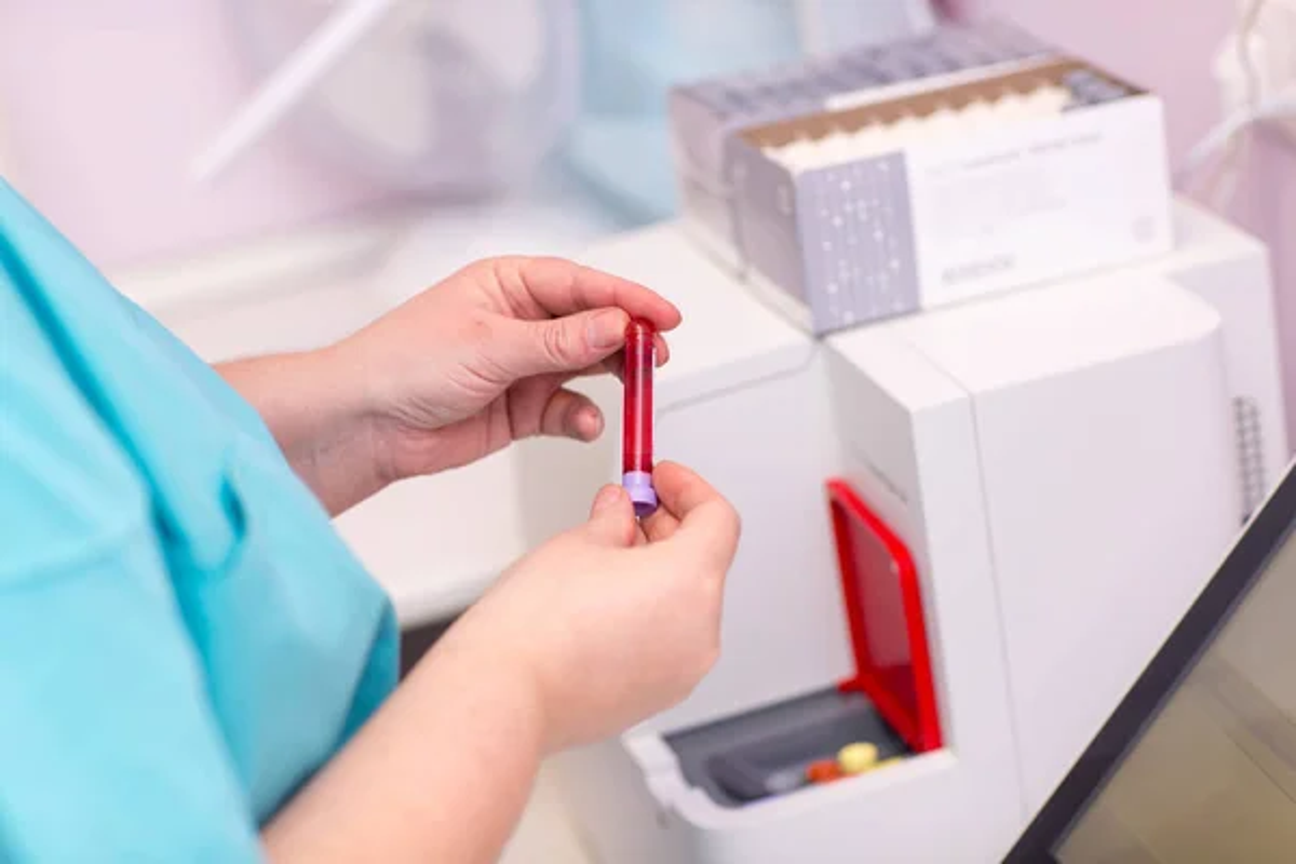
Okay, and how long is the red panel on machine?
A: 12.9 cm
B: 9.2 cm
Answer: A: 12.9 cm
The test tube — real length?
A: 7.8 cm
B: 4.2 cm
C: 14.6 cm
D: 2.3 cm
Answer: A: 7.8 cm
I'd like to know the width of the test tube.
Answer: 1.1 cm
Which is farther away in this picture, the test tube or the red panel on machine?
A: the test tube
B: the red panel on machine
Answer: B: the red panel on machine
